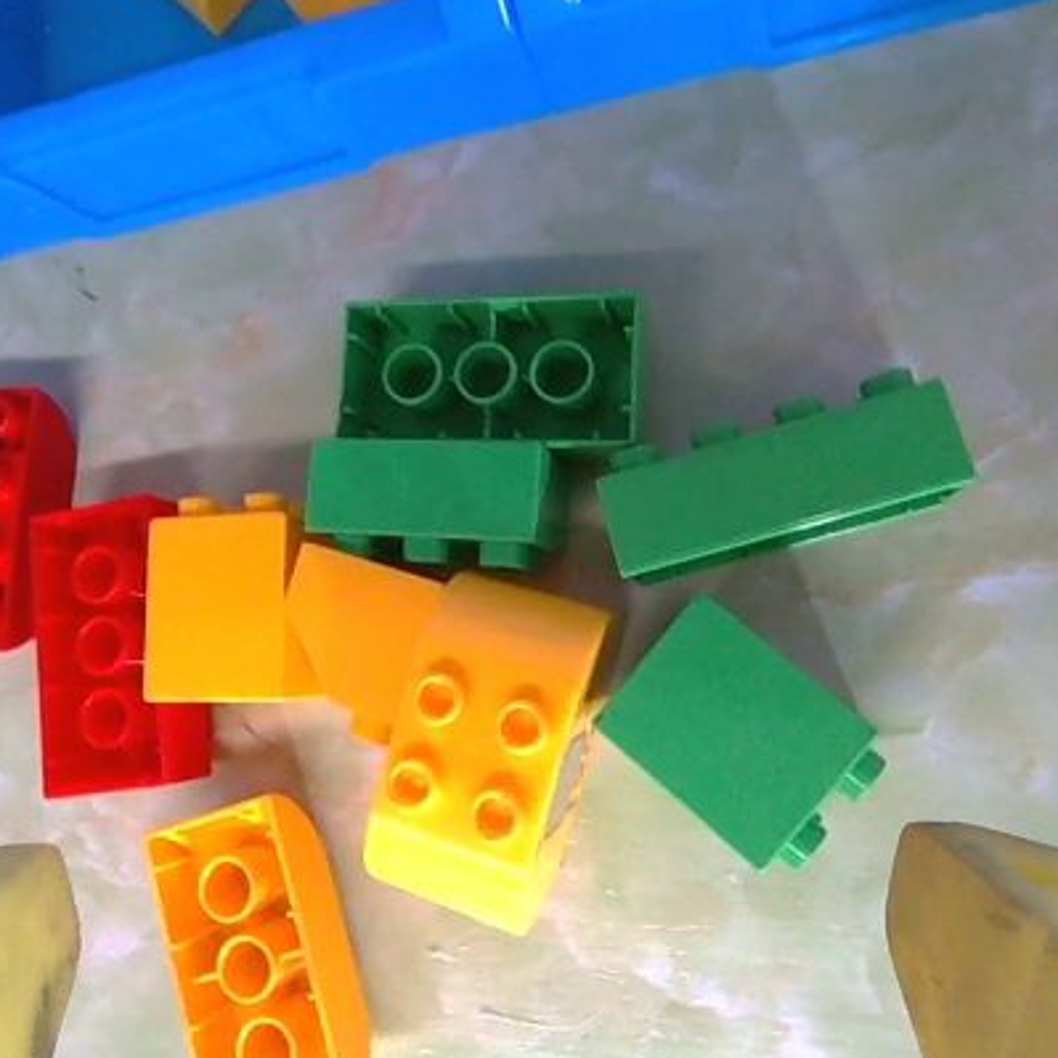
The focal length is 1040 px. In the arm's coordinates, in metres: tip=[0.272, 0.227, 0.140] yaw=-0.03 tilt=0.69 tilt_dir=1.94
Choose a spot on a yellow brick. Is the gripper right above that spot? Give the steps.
Yellow brick: at (489, 746)
Spot straight below the gripper: (644, 784)
Error right in the picture: about -0.025 m
Error up in the picture: about 0.007 m
Picture right, in the arm's axes = (cos(yaw), sin(yaw)) = (cos(-0.03), sin(-0.03)) = (1.000, -0.030)
Picture up, in the arm's axes = (-sin(yaw), cos(yaw)) = (0.030, 1.000)
Move = error right * picture right + error up * picture up = -0.025 * (1.000, -0.030) + 0.007 * (0.030, 1.000) = (-0.025, 0.008) m
Goal = tip + move = (0.272, 0.227) + (-0.025, 0.008) = (0.247, 0.235) m
Distance to move = sqrt((-0.025)^2 + 0.008^2) = 0.026 m
Lined up (within 0.02 m)? 0.026 >= 0.02, so no
